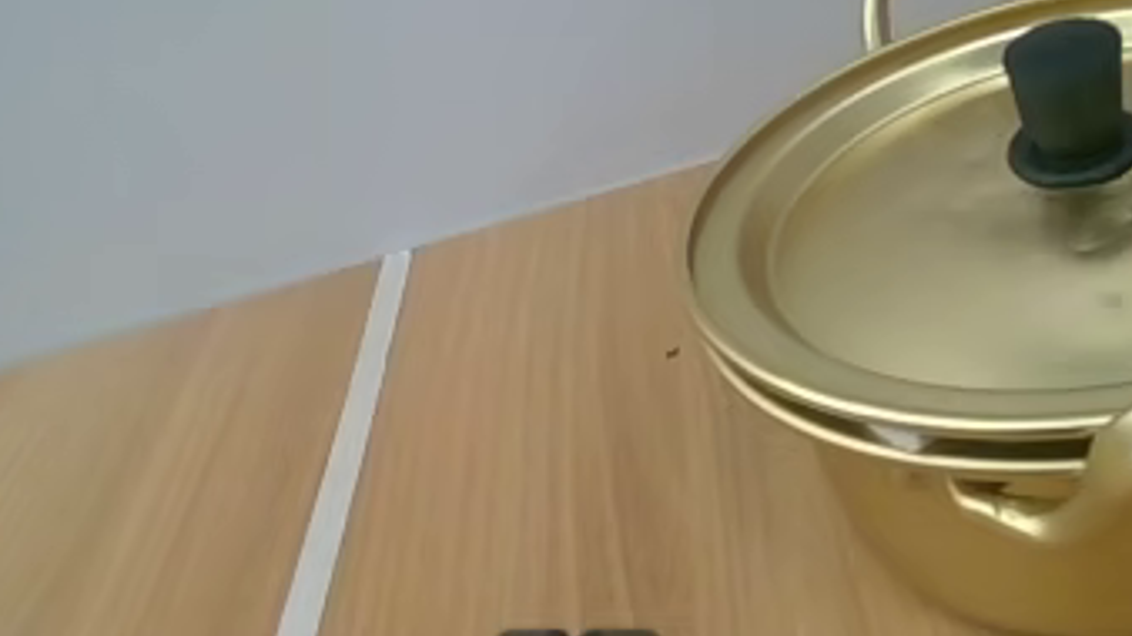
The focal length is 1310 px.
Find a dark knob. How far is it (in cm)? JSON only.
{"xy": [1076, 142], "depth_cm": 25.3}
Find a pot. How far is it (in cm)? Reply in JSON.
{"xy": [1113, 279], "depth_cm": 23.3}
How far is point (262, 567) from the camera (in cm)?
36.3
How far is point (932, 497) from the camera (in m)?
0.235
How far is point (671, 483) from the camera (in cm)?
34.1
